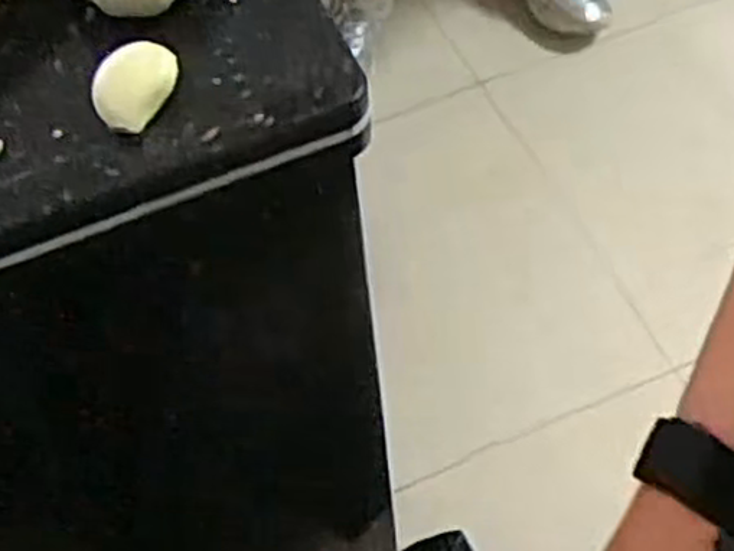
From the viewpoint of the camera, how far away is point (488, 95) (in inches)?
59.59

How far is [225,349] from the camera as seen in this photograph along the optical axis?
0.900 meters

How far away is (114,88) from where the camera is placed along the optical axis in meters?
0.376

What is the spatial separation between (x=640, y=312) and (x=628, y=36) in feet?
1.519

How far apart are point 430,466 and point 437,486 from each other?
2.4 centimetres

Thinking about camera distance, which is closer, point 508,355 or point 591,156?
point 508,355

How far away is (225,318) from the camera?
0.890m

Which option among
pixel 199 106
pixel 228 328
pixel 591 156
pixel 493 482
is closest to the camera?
pixel 199 106

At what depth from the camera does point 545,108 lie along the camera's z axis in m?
1.504

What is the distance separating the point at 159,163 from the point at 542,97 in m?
1.214

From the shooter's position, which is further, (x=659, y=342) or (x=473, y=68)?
(x=473, y=68)

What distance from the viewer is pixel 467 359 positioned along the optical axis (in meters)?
1.250

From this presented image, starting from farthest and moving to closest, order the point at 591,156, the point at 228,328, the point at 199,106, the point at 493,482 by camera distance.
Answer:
1. the point at 591,156
2. the point at 493,482
3. the point at 228,328
4. the point at 199,106

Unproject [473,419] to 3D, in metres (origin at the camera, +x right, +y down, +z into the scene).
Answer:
(0.126, 0.169, 1.220)

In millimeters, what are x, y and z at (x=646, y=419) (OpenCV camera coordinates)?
(343, 176, 1266)

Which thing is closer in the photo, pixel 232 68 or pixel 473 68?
pixel 232 68

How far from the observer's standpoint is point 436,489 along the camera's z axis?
1.180 m

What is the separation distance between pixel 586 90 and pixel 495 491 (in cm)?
63.8

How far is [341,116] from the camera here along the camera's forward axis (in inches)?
15.15

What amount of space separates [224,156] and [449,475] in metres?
0.873

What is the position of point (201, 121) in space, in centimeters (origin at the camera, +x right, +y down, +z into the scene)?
(-6.1, -5.7, 38.1)

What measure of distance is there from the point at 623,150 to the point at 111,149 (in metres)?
1.193

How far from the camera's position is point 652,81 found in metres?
1.538
